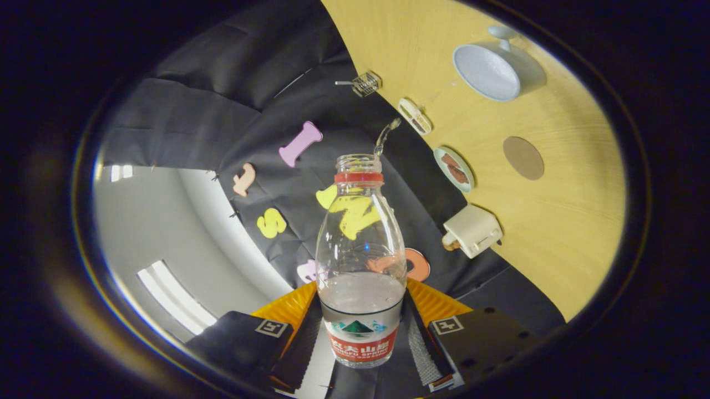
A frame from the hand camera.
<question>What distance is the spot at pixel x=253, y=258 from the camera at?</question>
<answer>Approx. 1364 mm.</answer>
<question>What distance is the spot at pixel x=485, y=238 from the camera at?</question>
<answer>Approx. 484 mm.</answer>
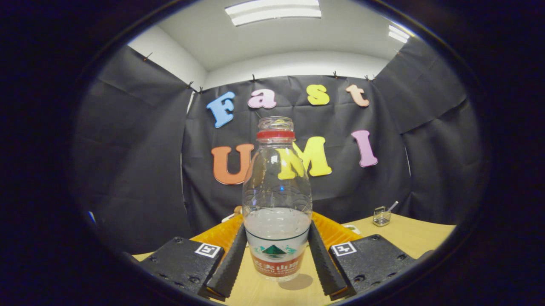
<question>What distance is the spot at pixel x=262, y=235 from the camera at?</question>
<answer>Approx. 94 mm.</answer>
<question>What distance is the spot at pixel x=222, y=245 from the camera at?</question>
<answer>Approx. 79 mm.</answer>
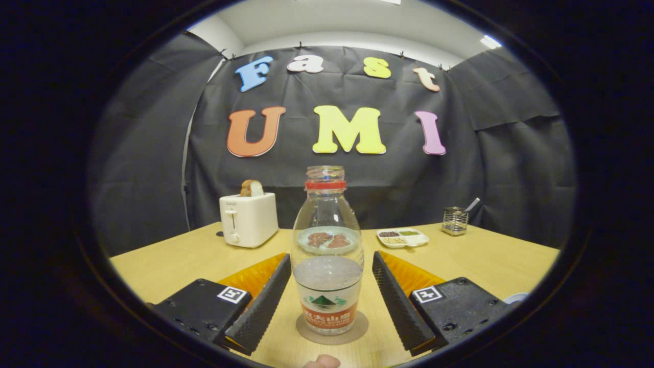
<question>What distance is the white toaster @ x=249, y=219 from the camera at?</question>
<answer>Approx. 393 mm.</answer>
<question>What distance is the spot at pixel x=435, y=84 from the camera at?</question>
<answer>Approx. 782 mm.</answer>
